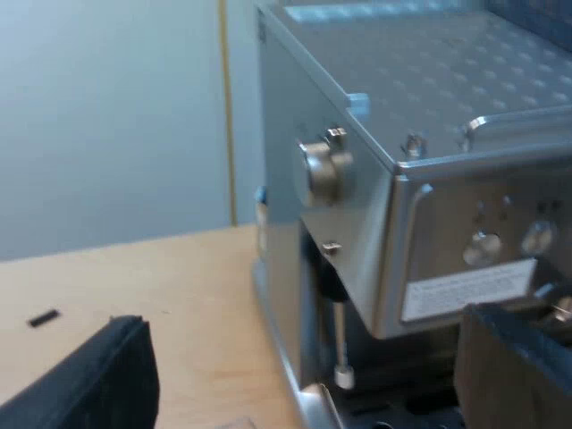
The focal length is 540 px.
[INFO] point x=508, y=316 vs the brushed-steel espresso machine at x=429, y=99 farther: The brushed-steel espresso machine at x=429, y=99
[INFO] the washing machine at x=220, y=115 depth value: No washing machine visible
